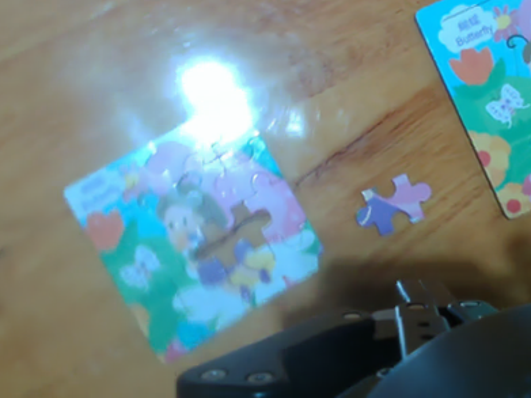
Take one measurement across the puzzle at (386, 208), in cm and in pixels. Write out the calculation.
Real size: about 5.1 cm
Endpoints: (357, 221), (429, 189)
Size in the image = sqrt((429 - 357)^2 + (221 - 189)^2) = 79 px
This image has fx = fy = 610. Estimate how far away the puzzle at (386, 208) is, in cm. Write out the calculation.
Depth = focal length * real size / size in the image = 610 * 5.1 / 79 = 39.4 cm
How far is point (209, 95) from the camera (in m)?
0.388
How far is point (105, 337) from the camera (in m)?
0.375
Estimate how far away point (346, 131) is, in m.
0.395
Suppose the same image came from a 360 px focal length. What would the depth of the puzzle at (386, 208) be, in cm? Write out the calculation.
Depth = focal length * real size / size in the image = 360 * 5.1 / 79 = 23.2 cm
